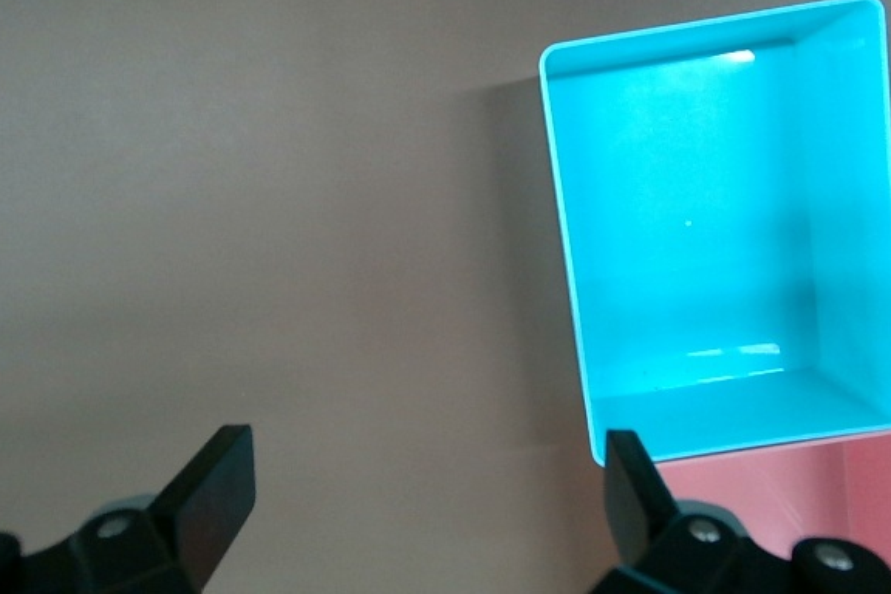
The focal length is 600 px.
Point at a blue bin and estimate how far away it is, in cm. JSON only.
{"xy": [723, 146], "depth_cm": 53.1}
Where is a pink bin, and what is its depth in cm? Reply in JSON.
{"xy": [863, 486], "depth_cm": 54.0}
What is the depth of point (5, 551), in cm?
10.4
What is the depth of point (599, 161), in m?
0.534
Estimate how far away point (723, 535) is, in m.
0.103
